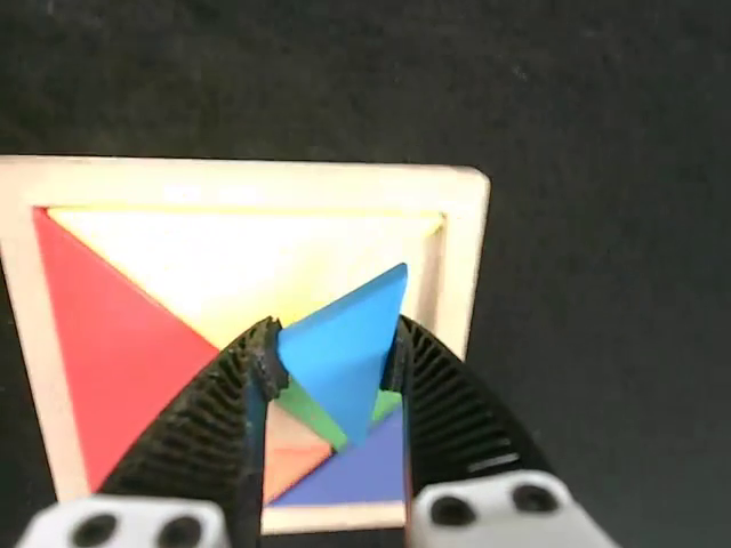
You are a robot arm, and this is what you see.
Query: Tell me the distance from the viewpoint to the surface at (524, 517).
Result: 7.4 centimeters
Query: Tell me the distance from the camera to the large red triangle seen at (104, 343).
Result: 14.4 centimeters
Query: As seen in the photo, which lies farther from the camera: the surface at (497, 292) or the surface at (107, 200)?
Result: the surface at (497, 292)
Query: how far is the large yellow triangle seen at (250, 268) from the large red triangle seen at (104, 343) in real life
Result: 4.5 centimeters
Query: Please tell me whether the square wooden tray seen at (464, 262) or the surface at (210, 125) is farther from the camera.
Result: the square wooden tray seen at (464, 262)
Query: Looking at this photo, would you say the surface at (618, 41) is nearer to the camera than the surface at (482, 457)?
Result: no
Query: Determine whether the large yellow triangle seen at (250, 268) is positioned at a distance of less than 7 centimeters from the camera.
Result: no
